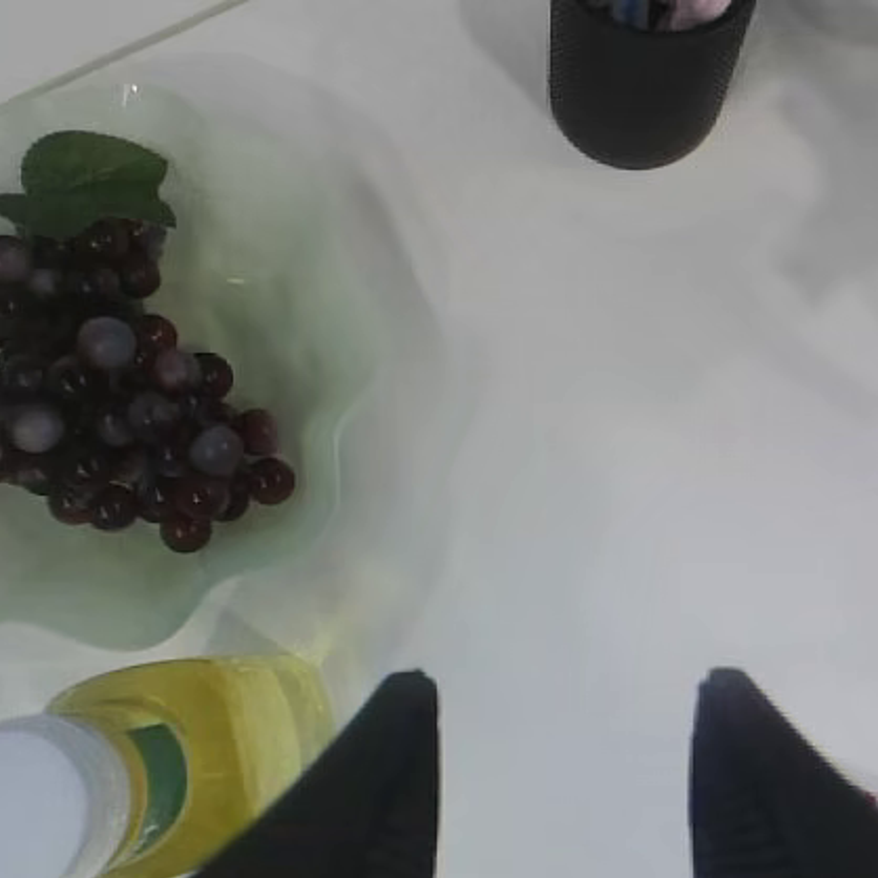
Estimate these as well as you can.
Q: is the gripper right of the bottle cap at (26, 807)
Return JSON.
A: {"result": true}
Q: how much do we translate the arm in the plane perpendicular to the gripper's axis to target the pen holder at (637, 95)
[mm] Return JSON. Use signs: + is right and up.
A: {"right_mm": 31, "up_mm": 64}
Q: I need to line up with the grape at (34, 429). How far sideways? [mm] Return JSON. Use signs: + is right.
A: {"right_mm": -183}
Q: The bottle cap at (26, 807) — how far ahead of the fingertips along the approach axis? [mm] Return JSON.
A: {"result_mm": 80}
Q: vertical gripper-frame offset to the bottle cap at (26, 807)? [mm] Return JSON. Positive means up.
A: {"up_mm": -75}
